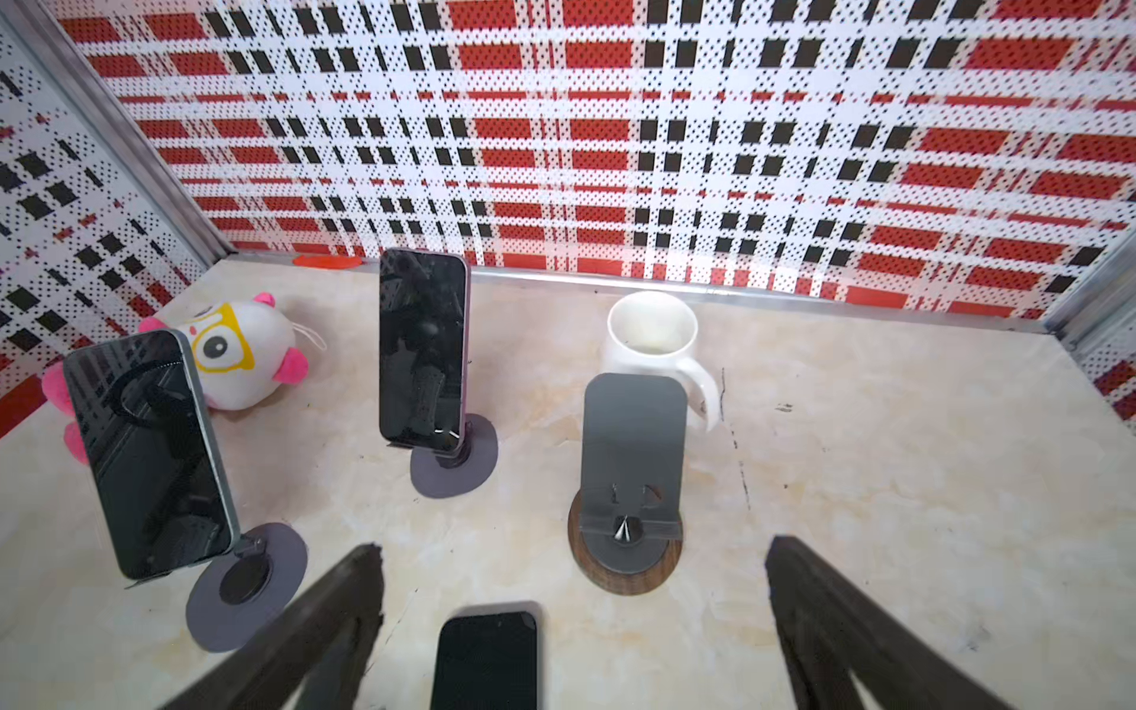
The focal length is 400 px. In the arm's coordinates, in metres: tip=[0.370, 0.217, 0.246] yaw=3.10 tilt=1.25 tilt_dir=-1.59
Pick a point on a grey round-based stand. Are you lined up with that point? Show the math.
Grey round-based stand: pixel (439, 477)
Spot straight below the gripper: (596, 698)
Offset right in the image ≈ -0.136 m
Offset up in the image ≈ 0.149 m
Image right, in the arm's axes = (cos(yaw), sin(yaw)) = (cos(3.10), sin(3.10)) = (-0.999, 0.042)
Image up, in the arm's axes = (-sin(yaw), cos(yaw)) = (-0.042, -0.999)
Move = offset right · image right + offset up · image up = -0.136 · (-0.999, 0.042) + 0.149 · (-0.042, -0.999) = (0.130, -0.155) m
Target = tip + move = (0.370, 0.217) + (0.130, -0.155) = (0.500, 0.062) m
Length of the move = √(0.130² + (-0.155)²) = 0.202 m
Lined up (within 0.02 m)? 0.202 ≥ 0.02, so no
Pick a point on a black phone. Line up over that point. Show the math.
Black phone: pixel (487, 667)
Spot straight below the gripper: (596, 698)
Offset right in the image ≈ -0.073 m
Offset up in the image ≈ 0.016 m
Image right, in the arm's axes = (cos(yaw), sin(yaw)) = (cos(3.10), sin(3.10)) = (-0.999, 0.042)
Image up, in the arm's axes = (-sin(yaw), cos(yaw)) = (-0.042, -0.999)
Move = offset right · image right + offset up · image up = -0.073 · (-0.999, 0.042) + 0.016 · (-0.042, -0.999) = (0.072, -0.019) m
Target = tip + move = (0.370, 0.217) + (0.072, -0.019) = (0.442, 0.198) m
Length of the move = √(0.072² + (-0.019)²) = 0.074 m
Lined up to begin with (within 0.02 m)? 0.074 ≥ 0.02, so no
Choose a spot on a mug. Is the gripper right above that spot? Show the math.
Mug: pixel (652, 323)
Spot straight below the gripper: (596, 698)
Offset right in the image ≈ 0.072 m
Offset up in the image ≈ 0.263 m
Image right, in the arm's axes = (cos(yaw), sin(yaw)) = (cos(3.10), sin(3.10)) = (-0.999, 0.042)
Image up, in the arm's axes = (-sin(yaw), cos(yaw)) = (-0.042, -0.999)
Move = offset right · image right + offset up · image up = 0.072 · (-0.999, 0.042) + 0.263 · (-0.042, -0.999) = (-0.083, -0.260) m
Target = tip + move = (0.370, 0.217) + (-0.083, -0.260) = (0.287, -0.043) m
Length of the move = √((-0.083)² + (-0.260)²) = 0.273 m
Lined up (within 0.02 m)? 0.273 ≥ 0.02, so no
